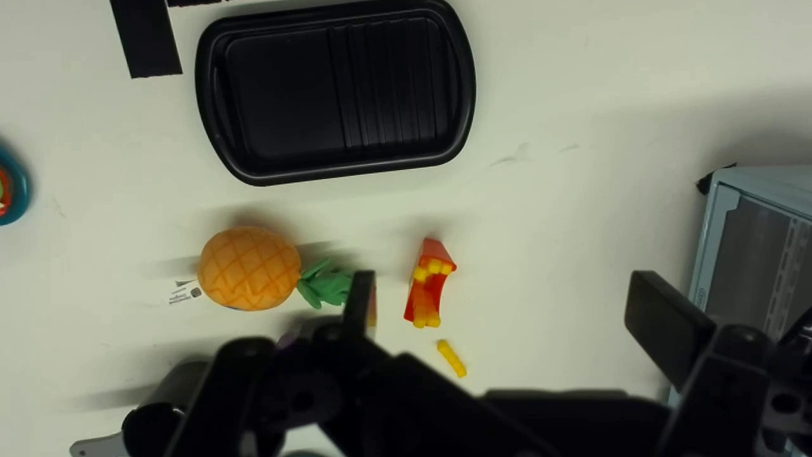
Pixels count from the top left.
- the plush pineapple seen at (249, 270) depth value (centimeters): 44.1
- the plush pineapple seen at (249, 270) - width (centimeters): 9.5
